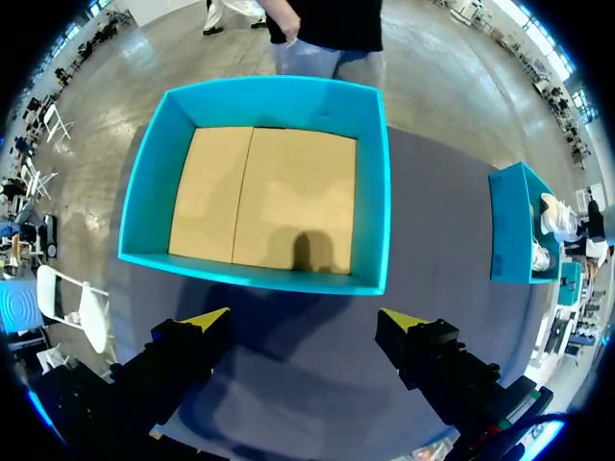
- Compute the depth difference, the point at <455, 99> minus the point at <339, 269>.
A. 494 mm B. 977 mm C. 1929 mm D. 250 mm
- B
- How far is the point at <150, 235> from me, looking through this camera?
A. 64 mm B. 280 mm C. 134 mm
- B
- Find the distance between the point at <205, 120> and the camera.
A. 222 mm B. 146 mm C. 337 mm
- C
- Is the camera more than 670 mm away from the point at <416, 161>?
A. No B. Yes
- A
- What's the camera's distance to the point at <444, 241>?
A. 368 mm B. 81 mm C. 783 mm D. 173 mm
- A
- What's the length of the vector from the point at <444, 241> to the point at <416, 161>?
A. 486 mm B. 186 mm C. 300 mm
- B
- Determine the distance from the point at <150, 235> to the point at <476, 257>.
A. 700 mm B. 1043 mm C. 2313 mm D. 1553 mm
- A
